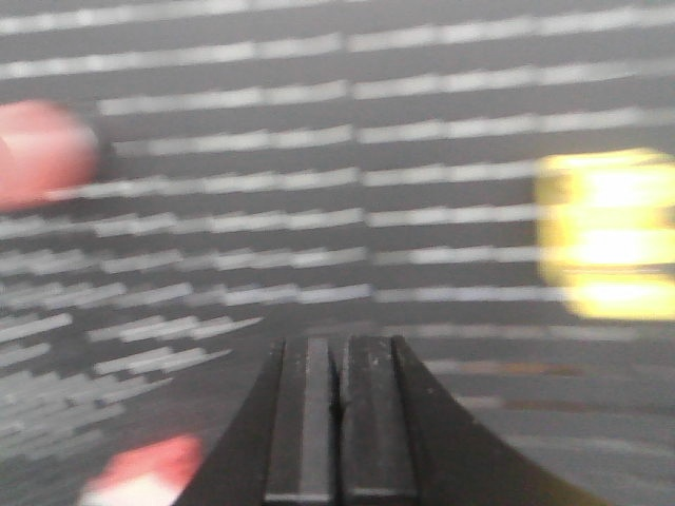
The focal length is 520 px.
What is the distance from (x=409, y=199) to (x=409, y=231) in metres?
0.013

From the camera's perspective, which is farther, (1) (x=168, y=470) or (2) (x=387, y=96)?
(1) (x=168, y=470)

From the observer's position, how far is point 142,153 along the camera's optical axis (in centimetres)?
21.9

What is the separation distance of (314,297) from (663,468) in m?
0.155

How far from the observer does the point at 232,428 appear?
8.1 centimetres

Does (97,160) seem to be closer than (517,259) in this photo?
No

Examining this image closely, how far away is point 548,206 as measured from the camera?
0.190m

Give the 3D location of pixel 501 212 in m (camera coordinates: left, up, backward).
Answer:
(-0.061, 0.009, -0.194)

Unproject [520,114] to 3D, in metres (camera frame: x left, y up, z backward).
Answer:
(-0.065, 0.043, -0.183)

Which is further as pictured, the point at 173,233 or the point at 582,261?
the point at 173,233

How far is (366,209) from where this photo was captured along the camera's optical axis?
20.5 centimetres

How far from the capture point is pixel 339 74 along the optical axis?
0.192m

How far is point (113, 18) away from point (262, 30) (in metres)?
0.061

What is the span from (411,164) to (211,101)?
3.24 inches

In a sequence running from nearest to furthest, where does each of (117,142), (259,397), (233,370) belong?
1. (259,397)
2. (117,142)
3. (233,370)

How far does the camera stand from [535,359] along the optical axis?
20.8cm

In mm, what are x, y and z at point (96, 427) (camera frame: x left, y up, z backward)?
(122, -98, -269)

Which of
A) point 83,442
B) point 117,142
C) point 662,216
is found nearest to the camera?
point 662,216

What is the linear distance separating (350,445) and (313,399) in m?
0.013

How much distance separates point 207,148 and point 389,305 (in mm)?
98

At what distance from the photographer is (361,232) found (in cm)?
20.8

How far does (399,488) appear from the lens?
71 mm

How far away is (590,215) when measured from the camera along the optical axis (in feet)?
0.616
